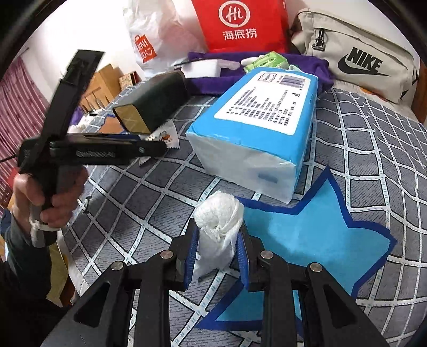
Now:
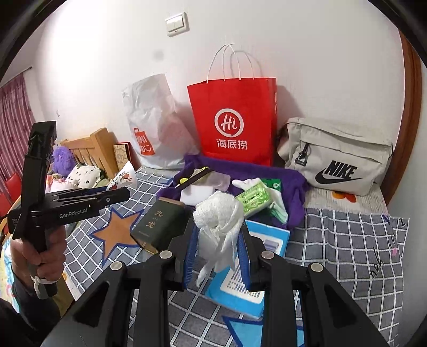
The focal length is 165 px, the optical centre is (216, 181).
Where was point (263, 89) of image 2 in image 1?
out of view
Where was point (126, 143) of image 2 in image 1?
[131, 73]
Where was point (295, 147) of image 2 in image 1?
[310, 36]
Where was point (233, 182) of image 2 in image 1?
[243, 61]
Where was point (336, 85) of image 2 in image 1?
out of view
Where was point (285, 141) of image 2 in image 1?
[299, 32]
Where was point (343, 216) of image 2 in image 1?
[378, 106]
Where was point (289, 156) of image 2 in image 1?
[305, 45]
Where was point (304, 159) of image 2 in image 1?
[322, 45]
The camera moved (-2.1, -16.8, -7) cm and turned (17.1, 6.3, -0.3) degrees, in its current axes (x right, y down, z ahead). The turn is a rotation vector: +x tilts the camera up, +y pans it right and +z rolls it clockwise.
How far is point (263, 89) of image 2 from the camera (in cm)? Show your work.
Match in image 1: out of view, so can't triangulate
Estimated depth ~ 33.7 cm
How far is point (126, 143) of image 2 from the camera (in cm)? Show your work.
Match in image 1: (131, 73)
Lens distortion: too large to triangulate
Estimated depth ~ 83.9 cm
